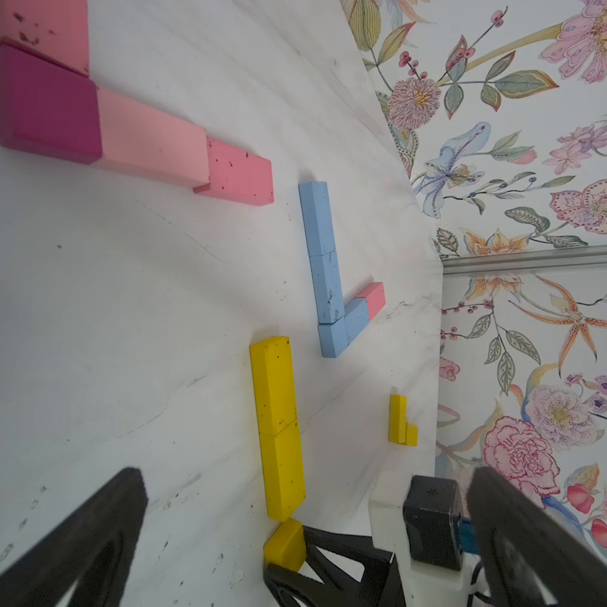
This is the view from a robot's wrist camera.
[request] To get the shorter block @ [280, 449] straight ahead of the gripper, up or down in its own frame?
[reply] down
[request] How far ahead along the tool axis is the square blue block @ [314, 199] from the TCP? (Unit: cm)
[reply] 23.8 cm
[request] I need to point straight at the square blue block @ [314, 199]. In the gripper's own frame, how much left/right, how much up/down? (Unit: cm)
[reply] right 0.5 cm, then up 2.5 cm
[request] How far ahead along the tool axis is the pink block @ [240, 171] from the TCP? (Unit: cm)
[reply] 16.3 cm
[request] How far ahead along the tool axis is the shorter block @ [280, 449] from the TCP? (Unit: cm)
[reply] 10.6 cm
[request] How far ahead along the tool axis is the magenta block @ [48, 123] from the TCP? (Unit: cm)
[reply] 7.9 cm
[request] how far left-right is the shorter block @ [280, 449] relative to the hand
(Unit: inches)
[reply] left 0.8 in
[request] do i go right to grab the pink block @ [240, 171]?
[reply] no
